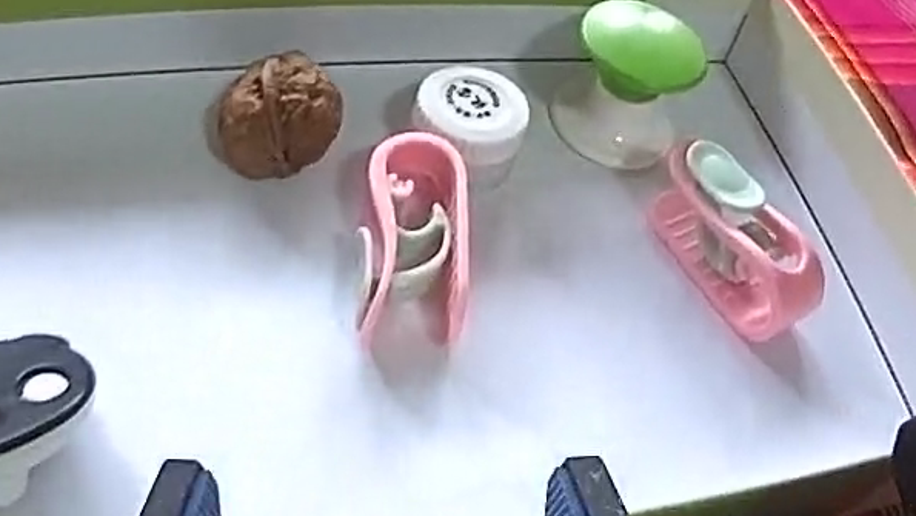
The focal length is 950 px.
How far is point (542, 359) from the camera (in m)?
0.200
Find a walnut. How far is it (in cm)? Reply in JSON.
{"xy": [276, 114], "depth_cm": 20.4}
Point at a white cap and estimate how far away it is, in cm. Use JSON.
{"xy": [473, 117], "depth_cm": 21.5}
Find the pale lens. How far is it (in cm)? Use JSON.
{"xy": [735, 237], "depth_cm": 20.1}
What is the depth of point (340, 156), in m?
0.227
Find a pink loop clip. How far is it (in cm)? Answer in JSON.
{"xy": [414, 241], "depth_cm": 19.8}
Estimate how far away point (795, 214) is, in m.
0.235
